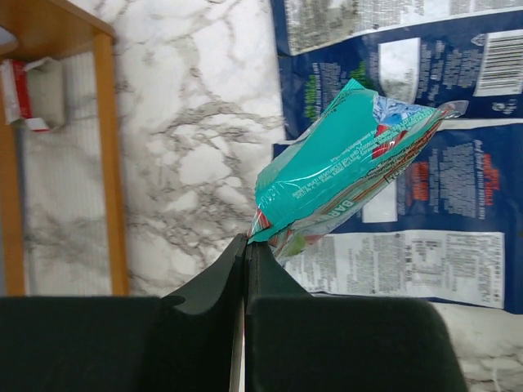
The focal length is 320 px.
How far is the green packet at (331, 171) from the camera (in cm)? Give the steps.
True span ≈ 8.4 cm
Edges: (263, 241), (400, 101)
Span in the image = sqrt((400 - 263)^2 + (241 - 101)^2) = 196 px
Depth = focal length * true span / span in the image = 320 * 8.4 / 196 = 13.7 cm
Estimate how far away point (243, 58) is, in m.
0.30
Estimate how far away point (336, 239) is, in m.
0.26
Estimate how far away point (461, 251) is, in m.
0.24
